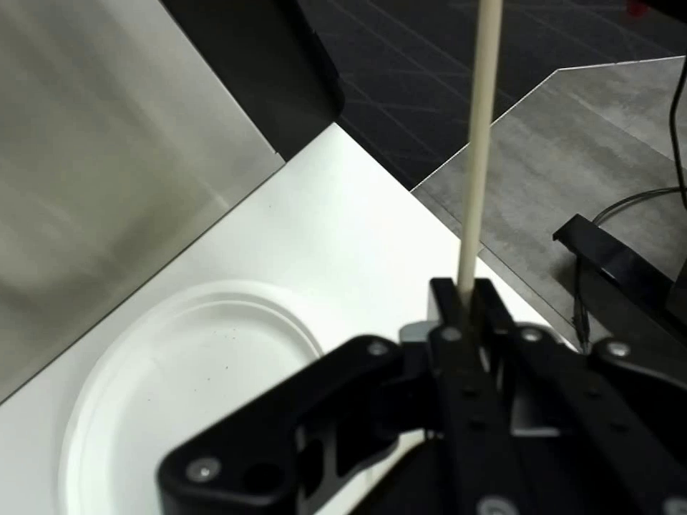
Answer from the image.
Query: Between the point at (471, 371) and the point at (632, 101), what's closest to the camera? Tell me briefly.
Result: That would be the point at (471, 371).
Query: Find the depth of the point at (85, 128). Roughly is fine. Tell me briefly.
Result: I'd estimate 0.34 metres.
Query: How far into the scene is the point at (648, 343), counting from the camera? Roughly is fine. Tell me briefly.
Result: Looks like 1.06 metres.
Query: Quick one: how much further out is the point at (291, 107) than the point at (480, 304)? Roughly is fine. Tell me briefly.
Result: The gap is 0.27 metres.
